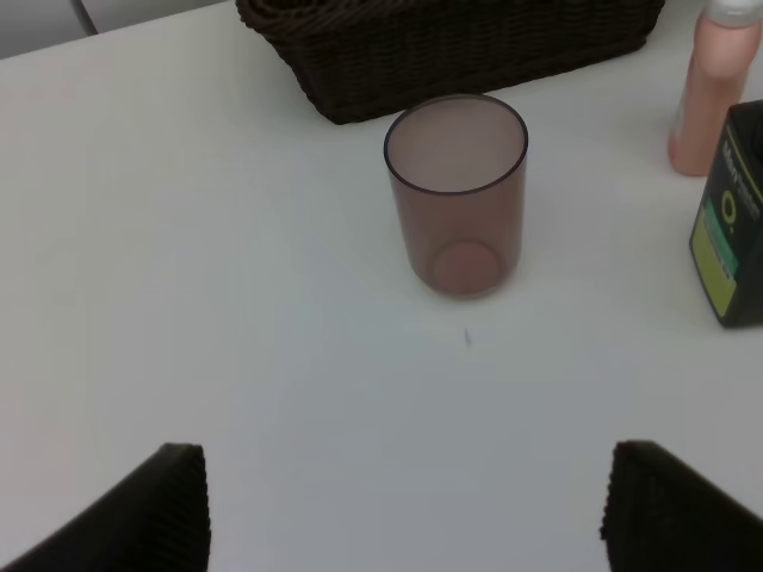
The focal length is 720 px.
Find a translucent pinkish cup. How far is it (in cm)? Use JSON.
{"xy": [457, 148], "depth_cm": 37.3}
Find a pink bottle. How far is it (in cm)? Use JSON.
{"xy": [727, 36], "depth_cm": 35.6}
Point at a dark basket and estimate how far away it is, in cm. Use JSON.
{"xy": [366, 58], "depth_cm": 43.7}
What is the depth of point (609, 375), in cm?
36.3
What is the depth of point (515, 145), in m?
0.350
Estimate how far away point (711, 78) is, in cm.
37.3
